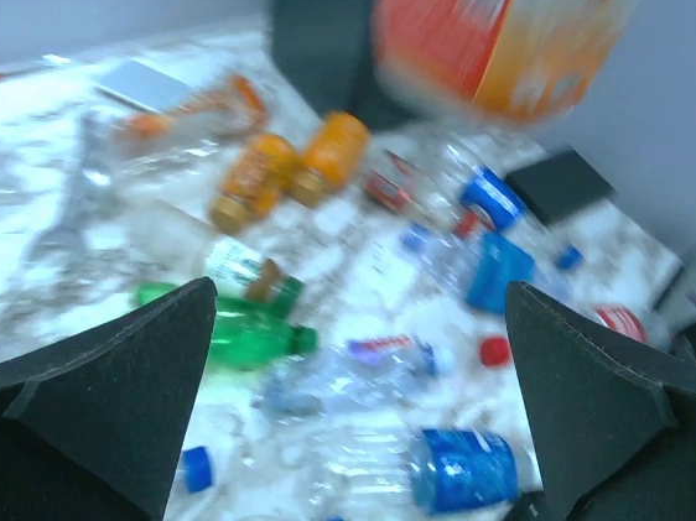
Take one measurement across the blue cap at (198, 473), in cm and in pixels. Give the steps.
Actual size ≈ 2.9 cm
Edge pixels: (192, 448), (202, 490)
Apparent size = √((202 − 192)² + (490 − 448)²) = 43 px
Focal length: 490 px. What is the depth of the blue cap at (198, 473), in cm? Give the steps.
Distance from the camera = focal length × actual size ÷ apparent size = 490 × 2.9 ÷ 43 = 33.0 cm
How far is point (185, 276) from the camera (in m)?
0.466
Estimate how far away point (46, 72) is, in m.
0.592
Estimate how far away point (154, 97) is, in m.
0.584
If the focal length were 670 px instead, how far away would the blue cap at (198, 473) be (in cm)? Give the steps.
Distance from the camera = focal length × actual size ÷ apparent size = 670 × 2.9 ÷ 43 = 45.2 cm
